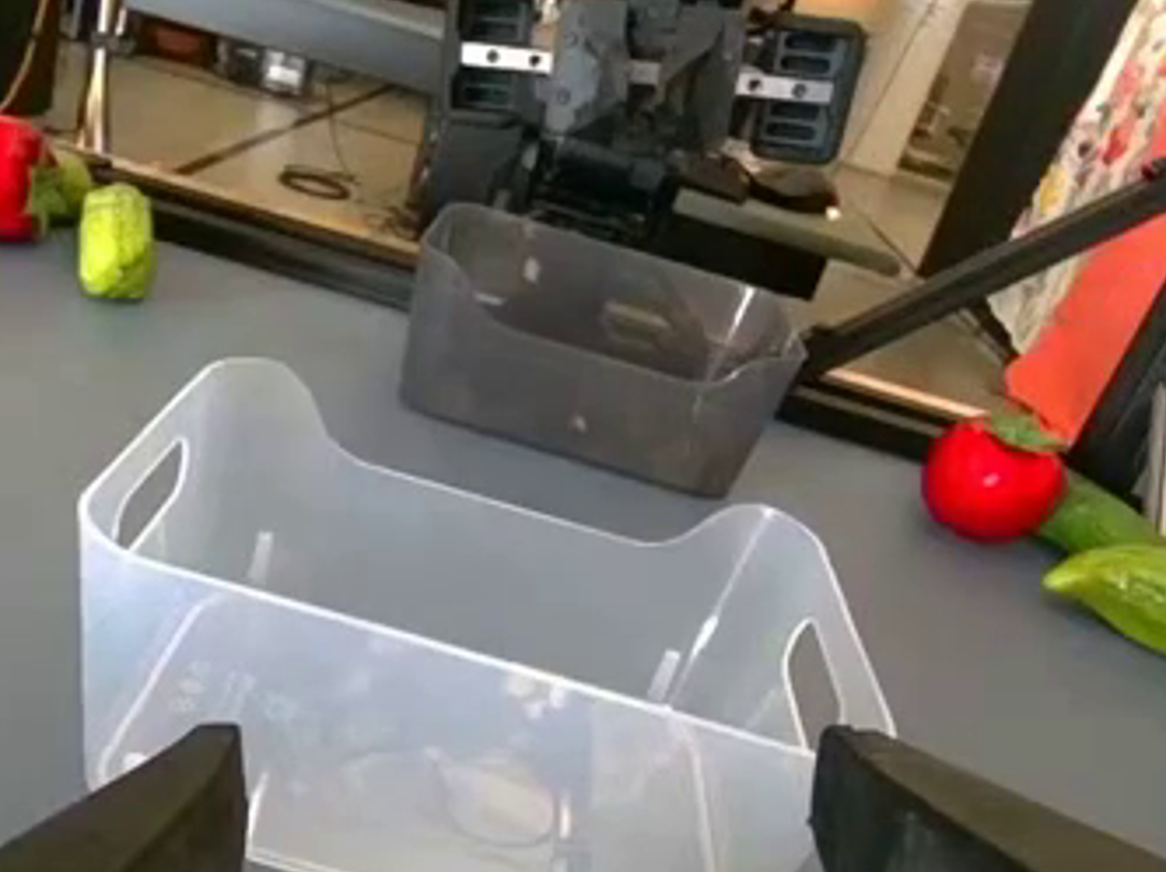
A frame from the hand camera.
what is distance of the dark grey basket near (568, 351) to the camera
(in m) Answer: 0.539
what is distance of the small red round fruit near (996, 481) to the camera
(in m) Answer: 0.600
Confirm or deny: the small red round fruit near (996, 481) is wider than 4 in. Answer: nope
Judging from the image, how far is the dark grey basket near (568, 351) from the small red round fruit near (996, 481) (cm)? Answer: 24.9
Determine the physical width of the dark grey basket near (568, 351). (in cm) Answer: 11.1
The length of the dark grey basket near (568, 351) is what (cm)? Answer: 18.2
